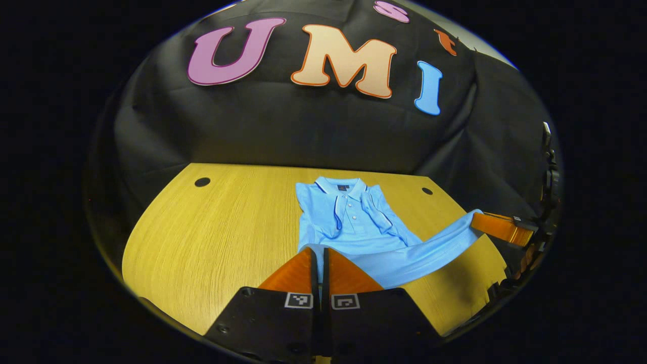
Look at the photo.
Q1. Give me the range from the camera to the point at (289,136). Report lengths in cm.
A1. about 48.1 cm

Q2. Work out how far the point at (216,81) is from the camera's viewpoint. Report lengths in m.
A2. about 0.293 m

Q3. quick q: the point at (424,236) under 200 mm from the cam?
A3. no

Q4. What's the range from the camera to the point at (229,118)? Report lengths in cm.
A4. about 39.0 cm

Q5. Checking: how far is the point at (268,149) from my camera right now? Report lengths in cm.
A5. about 49.6 cm

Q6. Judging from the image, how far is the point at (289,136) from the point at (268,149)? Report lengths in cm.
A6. about 8.7 cm

